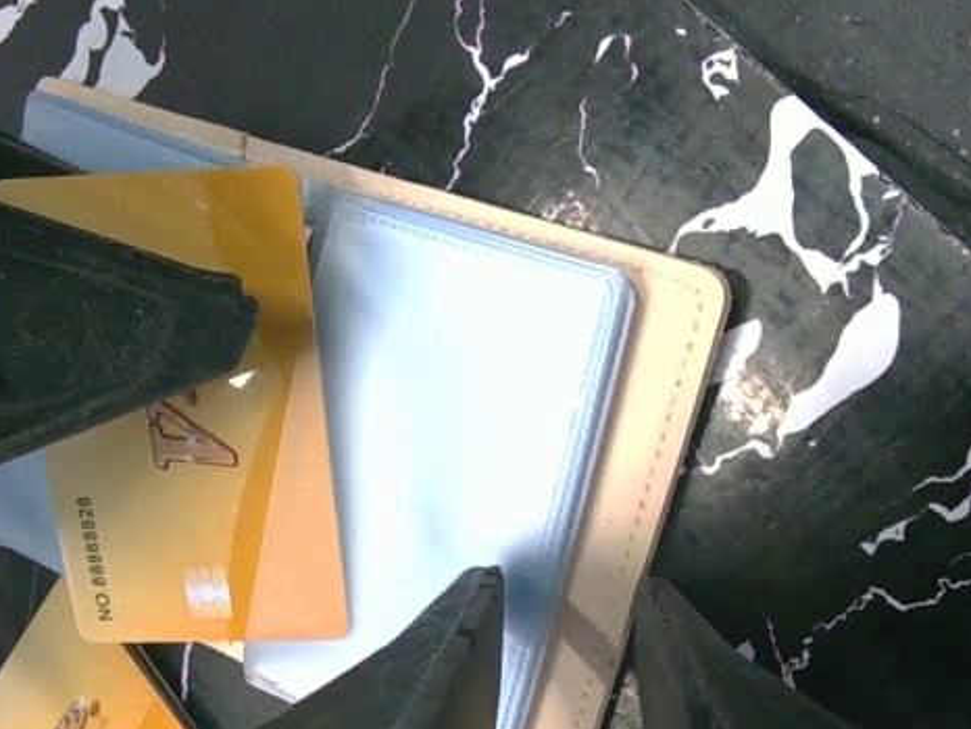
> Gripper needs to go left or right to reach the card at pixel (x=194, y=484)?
Left.
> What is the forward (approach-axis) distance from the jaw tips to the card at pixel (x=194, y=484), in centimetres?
2.3 cm.
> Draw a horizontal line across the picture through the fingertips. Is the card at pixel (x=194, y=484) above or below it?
Above.
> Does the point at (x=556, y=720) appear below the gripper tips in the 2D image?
Yes.
